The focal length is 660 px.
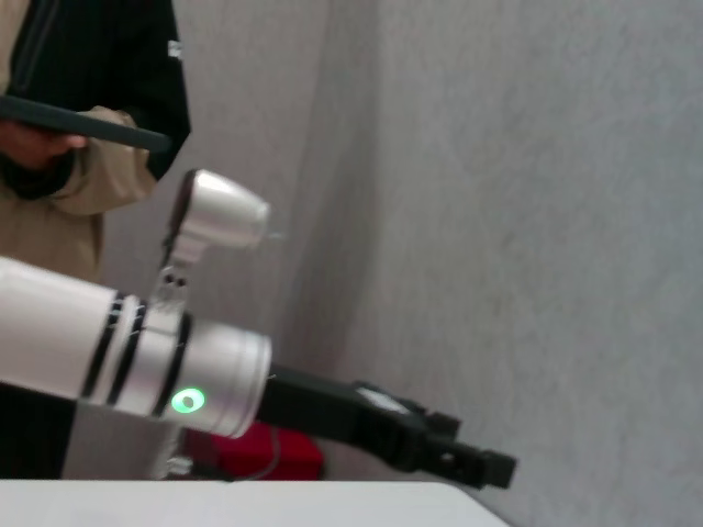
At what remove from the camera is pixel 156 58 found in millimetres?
798

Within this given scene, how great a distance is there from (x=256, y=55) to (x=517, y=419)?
3.108ft

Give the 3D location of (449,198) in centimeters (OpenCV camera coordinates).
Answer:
(13.3, -9.8, 97.0)

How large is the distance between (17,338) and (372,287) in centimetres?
83.3

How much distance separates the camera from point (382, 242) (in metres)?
1.12

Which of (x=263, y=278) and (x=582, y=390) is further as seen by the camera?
(x=263, y=278)

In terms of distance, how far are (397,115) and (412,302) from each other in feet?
1.11

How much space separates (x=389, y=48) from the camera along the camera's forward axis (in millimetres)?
1204

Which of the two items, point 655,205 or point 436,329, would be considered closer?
point 655,205

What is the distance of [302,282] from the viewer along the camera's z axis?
1383 millimetres

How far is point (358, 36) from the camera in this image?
133.0 centimetres

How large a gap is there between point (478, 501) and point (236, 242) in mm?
603

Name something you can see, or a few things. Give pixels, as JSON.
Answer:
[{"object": "bystander", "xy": [104, 176]}]

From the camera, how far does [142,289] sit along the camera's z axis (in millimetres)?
1377

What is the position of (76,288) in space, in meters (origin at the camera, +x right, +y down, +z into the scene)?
(-0.139, 0.011, 0.330)

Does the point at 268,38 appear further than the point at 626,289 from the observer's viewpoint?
Yes

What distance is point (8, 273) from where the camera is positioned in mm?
317

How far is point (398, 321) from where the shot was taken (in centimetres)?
103.6
